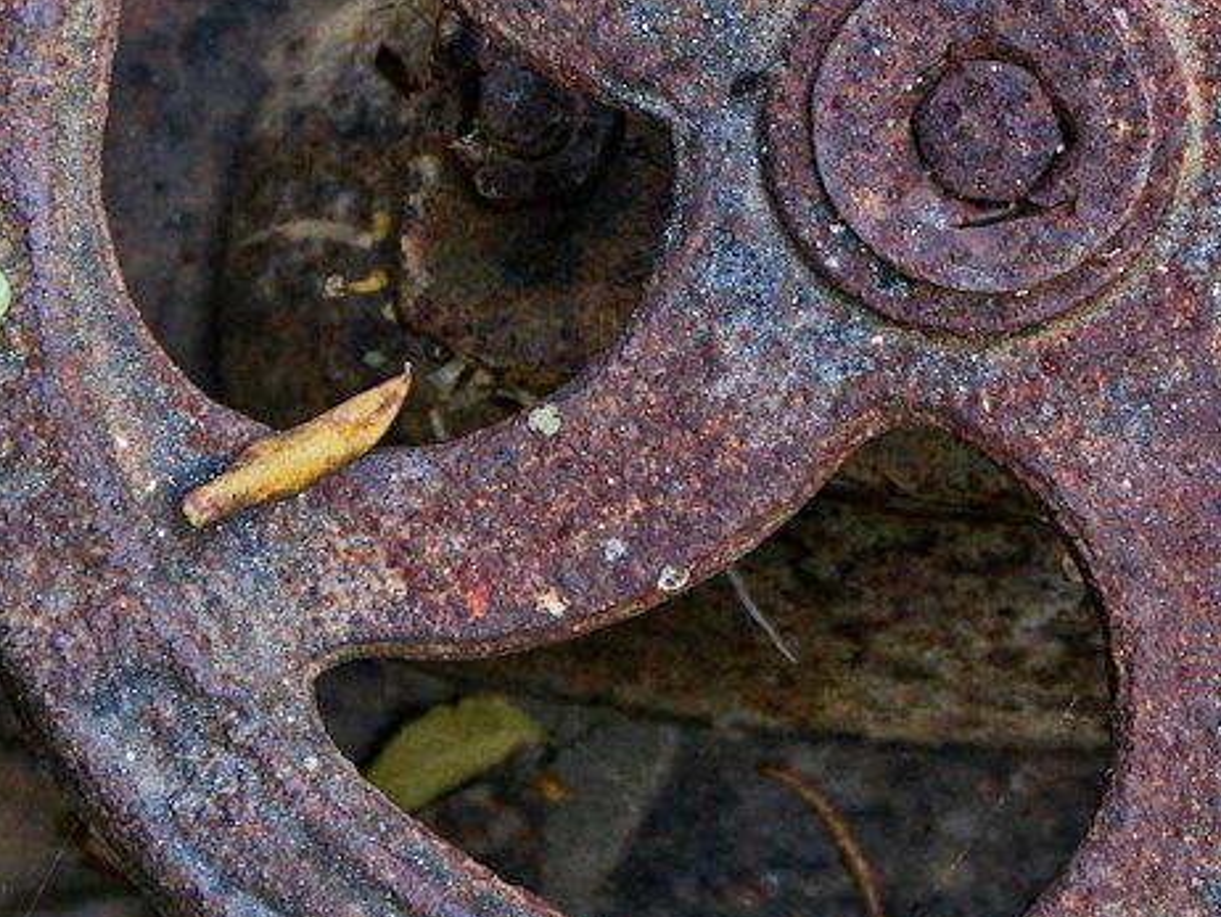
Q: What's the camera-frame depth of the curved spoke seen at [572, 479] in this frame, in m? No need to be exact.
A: 0.60 m from the camera.
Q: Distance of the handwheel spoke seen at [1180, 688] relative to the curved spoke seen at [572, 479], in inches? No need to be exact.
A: About 3 in.
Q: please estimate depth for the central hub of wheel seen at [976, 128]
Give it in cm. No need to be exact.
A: Maybe 59 cm.
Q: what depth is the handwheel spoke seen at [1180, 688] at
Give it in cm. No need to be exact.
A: It's roughly 60 cm from the lens.
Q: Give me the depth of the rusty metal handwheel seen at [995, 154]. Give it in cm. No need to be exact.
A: It's 59 cm away.
